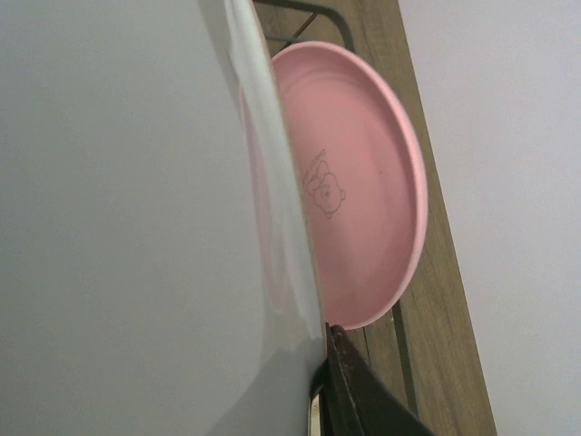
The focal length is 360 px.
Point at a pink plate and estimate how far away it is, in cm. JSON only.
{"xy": [358, 152], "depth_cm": 23.6}
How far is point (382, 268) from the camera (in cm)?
22.8
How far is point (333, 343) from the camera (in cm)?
7.7
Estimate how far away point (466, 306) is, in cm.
54.4
